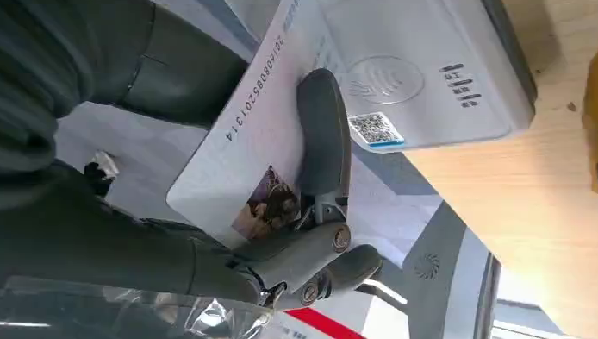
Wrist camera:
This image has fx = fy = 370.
[INFO] the point at (350, 65) camera depth (mm): 151
[INFO] lens-to-point at (323, 58) distance (mm): 148
[INFO] spatial distance the point at (364, 21) to the point at (350, 65) (mm): 23
[INFO] the point at (336, 34) depth (from camera) (mm): 142
[INFO] camera range to the point at (364, 21) (mm): 131
[INFO] the point at (323, 58) ↔ the point at (164, 129) distance (mm): 2597
[INFO] the point at (164, 129) range from camera (mm): 2564
